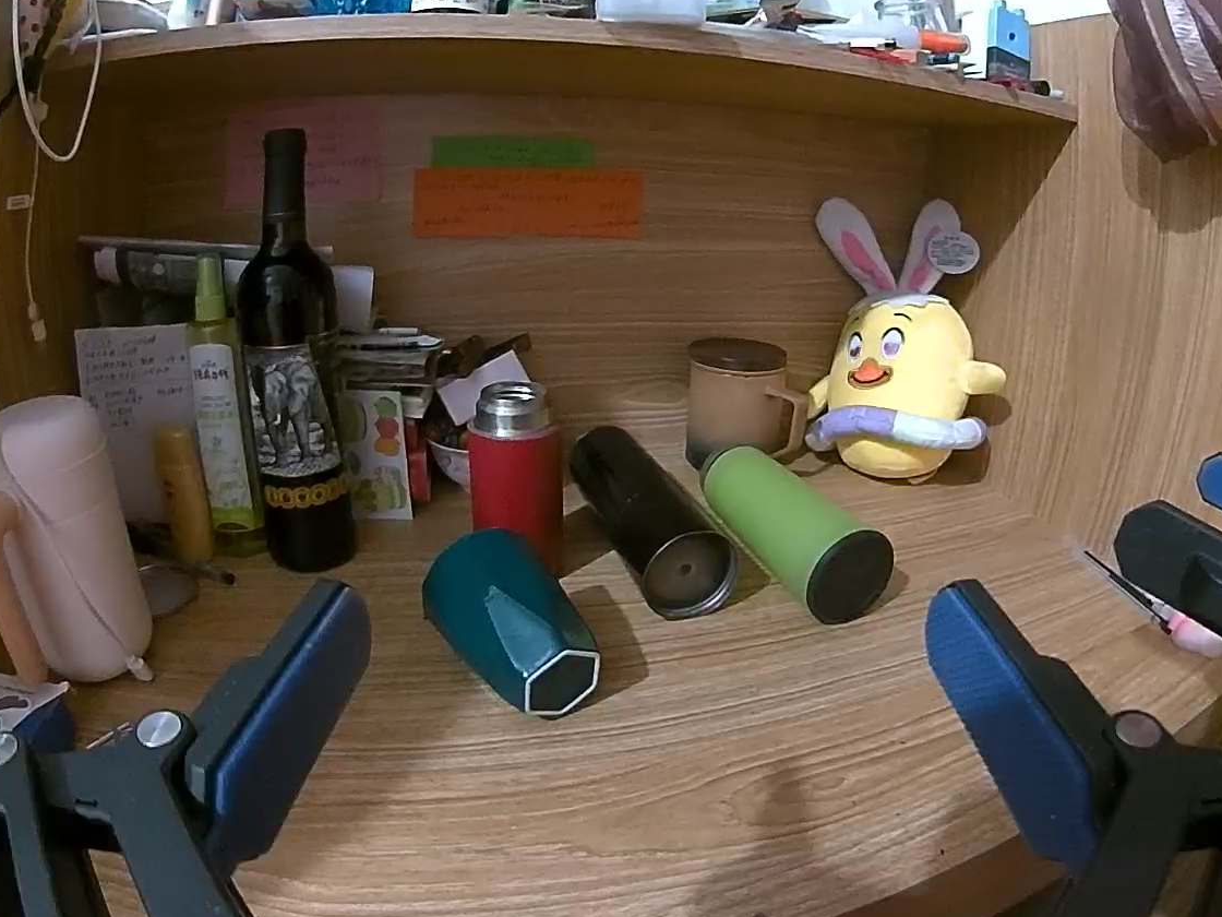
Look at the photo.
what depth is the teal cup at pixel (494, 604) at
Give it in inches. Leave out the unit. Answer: 12.2
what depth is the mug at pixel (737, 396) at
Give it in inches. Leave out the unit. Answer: 22.9
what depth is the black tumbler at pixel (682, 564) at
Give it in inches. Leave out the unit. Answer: 15.7
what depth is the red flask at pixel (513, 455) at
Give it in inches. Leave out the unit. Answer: 15.7
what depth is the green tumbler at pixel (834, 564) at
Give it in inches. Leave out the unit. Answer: 14.8
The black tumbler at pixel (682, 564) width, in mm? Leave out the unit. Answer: 58
